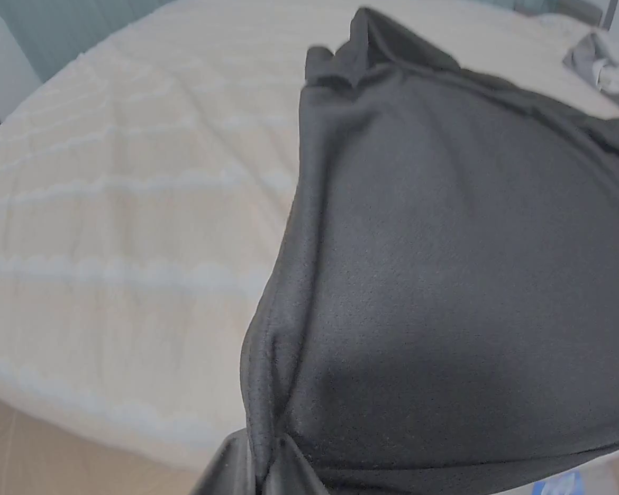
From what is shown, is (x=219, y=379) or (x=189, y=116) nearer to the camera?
(x=219, y=379)

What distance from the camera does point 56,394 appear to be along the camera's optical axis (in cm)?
9.5

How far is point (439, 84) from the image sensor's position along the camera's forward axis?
0.23 m

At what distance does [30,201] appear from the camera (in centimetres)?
17.1

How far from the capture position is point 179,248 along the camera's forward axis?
142mm

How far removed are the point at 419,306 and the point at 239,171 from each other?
13.4 cm

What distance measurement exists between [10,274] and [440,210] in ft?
0.95

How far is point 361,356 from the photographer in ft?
0.35

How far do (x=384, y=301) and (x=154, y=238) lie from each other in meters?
0.13

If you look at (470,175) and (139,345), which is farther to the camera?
(470,175)

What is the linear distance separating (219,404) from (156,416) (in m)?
0.03

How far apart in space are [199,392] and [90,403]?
63 mm

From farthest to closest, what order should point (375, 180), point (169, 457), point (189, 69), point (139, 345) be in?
point (189, 69), point (375, 180), point (139, 345), point (169, 457)

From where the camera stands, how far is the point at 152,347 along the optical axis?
111 millimetres

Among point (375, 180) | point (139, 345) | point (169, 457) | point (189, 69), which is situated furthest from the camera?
point (189, 69)

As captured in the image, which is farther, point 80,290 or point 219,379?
point 80,290

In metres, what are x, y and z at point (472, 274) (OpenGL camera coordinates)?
(0.080, -0.011, -0.128)

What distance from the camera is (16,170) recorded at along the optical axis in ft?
0.68

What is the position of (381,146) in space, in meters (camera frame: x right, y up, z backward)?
(0.047, 0.065, -0.176)

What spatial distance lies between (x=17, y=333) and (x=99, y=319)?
7.2 cm

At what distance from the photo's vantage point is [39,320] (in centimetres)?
11.2

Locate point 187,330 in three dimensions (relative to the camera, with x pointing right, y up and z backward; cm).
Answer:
(-5.7, -3.8, -11.6)

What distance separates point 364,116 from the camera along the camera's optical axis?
192 millimetres
